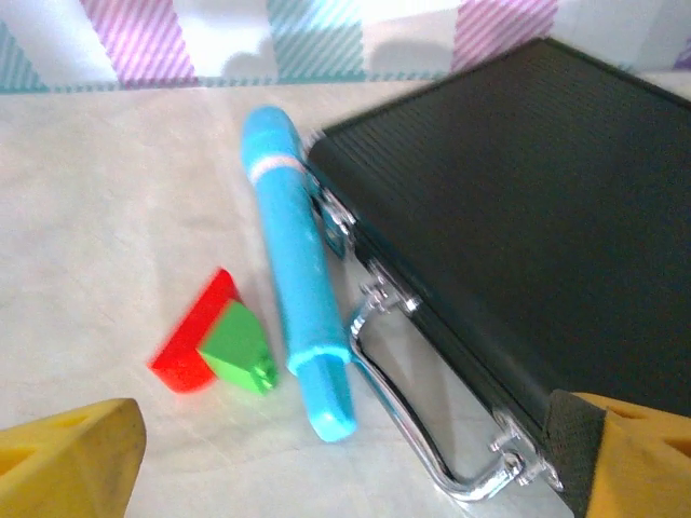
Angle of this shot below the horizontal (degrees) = 52
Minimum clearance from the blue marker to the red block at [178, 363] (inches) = 0.7
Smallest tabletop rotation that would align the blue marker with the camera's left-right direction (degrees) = 78
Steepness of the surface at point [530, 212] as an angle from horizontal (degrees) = 0
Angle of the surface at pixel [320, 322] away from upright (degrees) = 71
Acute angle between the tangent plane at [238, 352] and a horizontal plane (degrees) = 1
